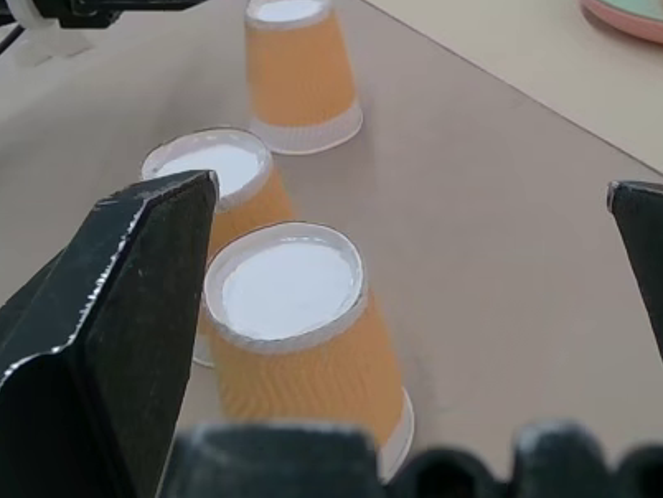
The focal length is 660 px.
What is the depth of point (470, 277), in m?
0.317
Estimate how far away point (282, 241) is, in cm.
22.3
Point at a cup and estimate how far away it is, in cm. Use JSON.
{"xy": [299, 337], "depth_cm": 18.7}
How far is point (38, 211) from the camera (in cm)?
38.5
